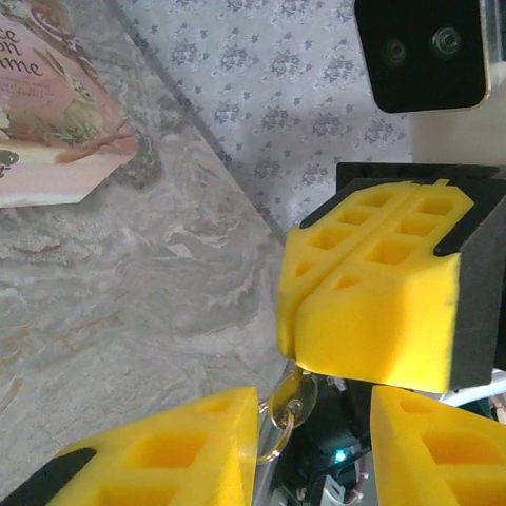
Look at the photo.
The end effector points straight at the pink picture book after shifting 0.190 meters left and 0.024 meters up.
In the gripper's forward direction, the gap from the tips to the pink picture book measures 0.230 meters.
